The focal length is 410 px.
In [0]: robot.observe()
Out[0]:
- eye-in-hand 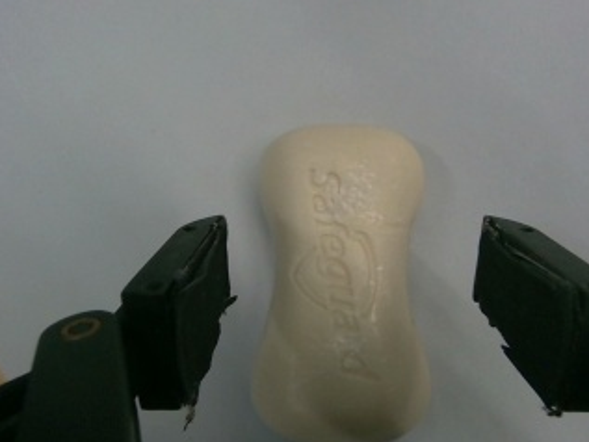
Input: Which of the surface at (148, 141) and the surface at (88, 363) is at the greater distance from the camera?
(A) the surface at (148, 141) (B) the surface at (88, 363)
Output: A
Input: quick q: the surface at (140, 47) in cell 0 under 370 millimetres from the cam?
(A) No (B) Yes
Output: B
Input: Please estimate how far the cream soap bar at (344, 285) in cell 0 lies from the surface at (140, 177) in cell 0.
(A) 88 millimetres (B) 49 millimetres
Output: A
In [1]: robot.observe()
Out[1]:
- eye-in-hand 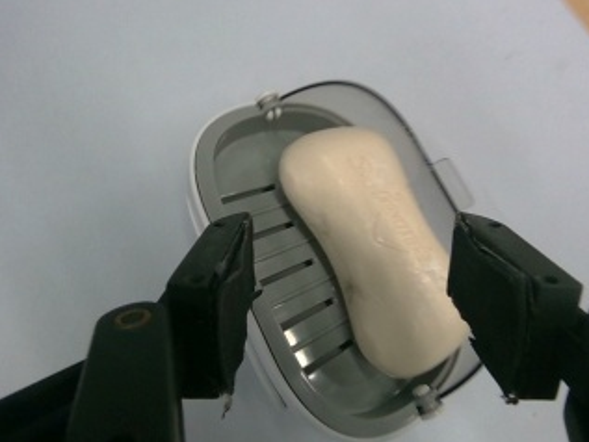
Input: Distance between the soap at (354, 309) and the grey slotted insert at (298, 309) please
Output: 20 millimetres
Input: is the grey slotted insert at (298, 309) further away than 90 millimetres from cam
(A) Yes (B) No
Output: A
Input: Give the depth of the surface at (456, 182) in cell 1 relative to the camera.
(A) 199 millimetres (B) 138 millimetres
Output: A
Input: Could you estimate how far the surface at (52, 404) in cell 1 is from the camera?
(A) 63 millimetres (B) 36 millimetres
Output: A
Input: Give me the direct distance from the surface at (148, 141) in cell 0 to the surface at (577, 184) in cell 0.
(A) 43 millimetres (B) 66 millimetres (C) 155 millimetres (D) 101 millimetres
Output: C
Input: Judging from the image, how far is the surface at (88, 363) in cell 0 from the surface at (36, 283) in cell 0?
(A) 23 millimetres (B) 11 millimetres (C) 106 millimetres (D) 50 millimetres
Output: C
